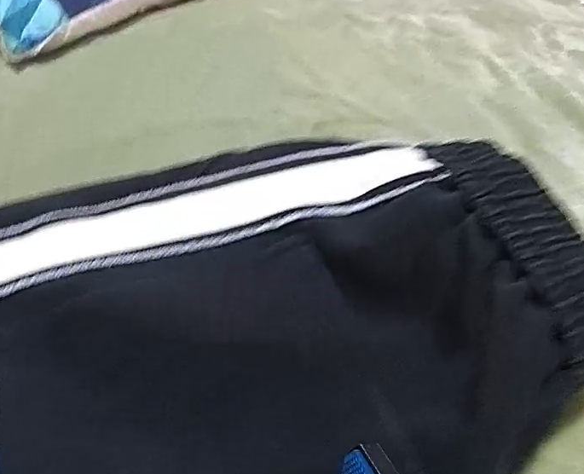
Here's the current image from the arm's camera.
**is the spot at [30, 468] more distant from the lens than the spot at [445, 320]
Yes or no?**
no

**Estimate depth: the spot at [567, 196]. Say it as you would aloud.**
thirty-five centimetres

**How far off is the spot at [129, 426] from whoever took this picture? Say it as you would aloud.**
nineteen centimetres

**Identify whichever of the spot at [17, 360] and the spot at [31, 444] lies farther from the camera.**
the spot at [17, 360]

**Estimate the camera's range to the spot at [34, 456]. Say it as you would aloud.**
eighteen centimetres

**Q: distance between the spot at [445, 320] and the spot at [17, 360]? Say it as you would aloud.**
twenty centimetres

